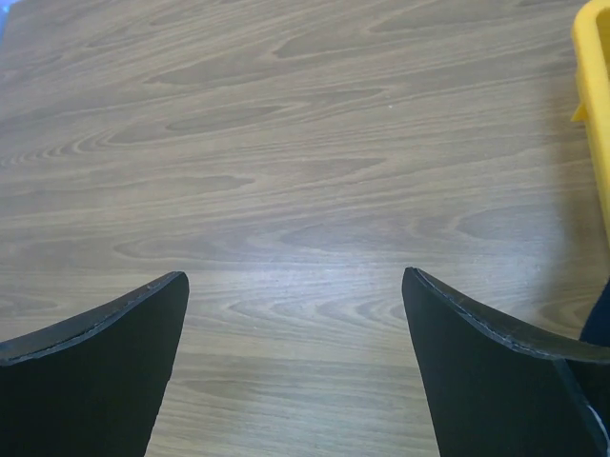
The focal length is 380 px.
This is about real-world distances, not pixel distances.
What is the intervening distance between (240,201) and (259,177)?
0.103 feet

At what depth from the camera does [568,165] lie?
0.942 ft

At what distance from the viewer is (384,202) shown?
0.334 m

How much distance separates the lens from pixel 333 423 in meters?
0.307

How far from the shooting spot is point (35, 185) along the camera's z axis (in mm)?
523

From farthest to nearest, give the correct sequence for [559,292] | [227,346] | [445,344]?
[227,346] > [559,292] > [445,344]

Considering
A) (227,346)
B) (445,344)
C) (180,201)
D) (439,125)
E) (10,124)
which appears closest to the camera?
(445,344)

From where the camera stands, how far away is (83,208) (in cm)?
47.6

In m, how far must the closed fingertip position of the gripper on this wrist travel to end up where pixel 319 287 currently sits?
0.192

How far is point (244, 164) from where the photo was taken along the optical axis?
39.9 centimetres

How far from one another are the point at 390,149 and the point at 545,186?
0.128 m

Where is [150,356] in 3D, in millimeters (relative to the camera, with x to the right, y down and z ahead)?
(-48, 38, 114)

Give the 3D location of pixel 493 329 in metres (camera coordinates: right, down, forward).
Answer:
(0.043, 0.023, 0.086)

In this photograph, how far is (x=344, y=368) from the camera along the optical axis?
12.33 inches

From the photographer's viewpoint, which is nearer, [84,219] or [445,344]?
[445,344]

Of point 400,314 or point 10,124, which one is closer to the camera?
point 400,314

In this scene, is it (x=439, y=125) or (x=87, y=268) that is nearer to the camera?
(x=439, y=125)

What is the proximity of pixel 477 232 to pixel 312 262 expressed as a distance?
142 millimetres

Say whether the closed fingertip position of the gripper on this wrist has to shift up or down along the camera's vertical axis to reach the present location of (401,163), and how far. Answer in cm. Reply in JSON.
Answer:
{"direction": "up", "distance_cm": 8.0}

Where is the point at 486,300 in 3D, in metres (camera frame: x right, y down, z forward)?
(0.137, 0.053, 0.286)

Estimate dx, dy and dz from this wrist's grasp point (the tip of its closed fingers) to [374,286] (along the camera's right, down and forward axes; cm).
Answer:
(6.2, 2.7, 17.1)

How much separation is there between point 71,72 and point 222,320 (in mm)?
460

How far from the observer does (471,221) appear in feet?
0.995

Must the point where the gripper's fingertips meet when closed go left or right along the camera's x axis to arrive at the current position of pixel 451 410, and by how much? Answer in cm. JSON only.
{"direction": "right", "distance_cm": 4.4}

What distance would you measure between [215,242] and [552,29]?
1.181 ft

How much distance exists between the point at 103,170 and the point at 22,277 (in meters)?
0.180

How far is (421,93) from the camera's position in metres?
0.344
